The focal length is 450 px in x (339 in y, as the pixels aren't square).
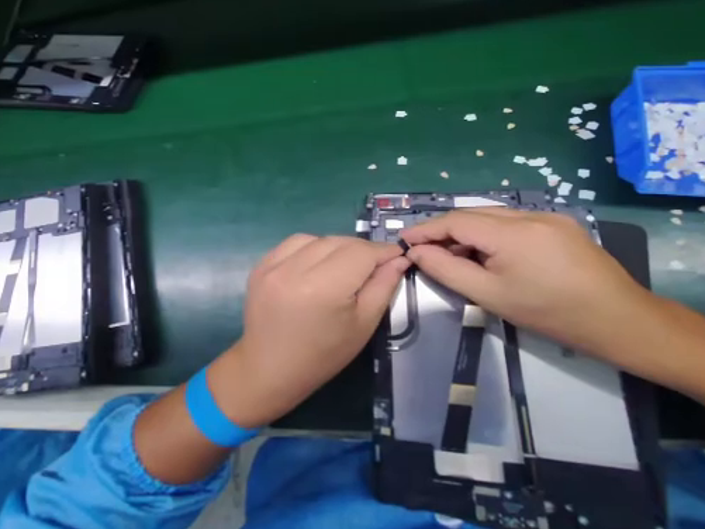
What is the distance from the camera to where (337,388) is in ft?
1.35

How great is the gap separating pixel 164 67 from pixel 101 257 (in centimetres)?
31.3

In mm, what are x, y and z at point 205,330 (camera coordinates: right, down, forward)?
(-144, 81, 441)

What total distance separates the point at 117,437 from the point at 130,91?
0.47 meters

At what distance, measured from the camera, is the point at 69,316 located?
400mm

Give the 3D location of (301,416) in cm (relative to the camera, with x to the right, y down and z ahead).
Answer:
(-4.9, 16.0, 42.2)

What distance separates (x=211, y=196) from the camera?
45.5cm

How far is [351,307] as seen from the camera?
27.1 centimetres

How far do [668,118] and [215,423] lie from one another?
0.49 m

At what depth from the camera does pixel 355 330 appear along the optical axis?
0.28 metres

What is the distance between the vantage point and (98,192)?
431 millimetres

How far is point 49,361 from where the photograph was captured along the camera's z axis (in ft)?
1.30

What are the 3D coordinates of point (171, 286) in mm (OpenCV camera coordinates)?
(-189, 30, 456)

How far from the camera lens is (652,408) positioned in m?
0.33

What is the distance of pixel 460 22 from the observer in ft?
1.49

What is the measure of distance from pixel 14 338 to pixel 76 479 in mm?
189

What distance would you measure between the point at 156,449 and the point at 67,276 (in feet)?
0.72
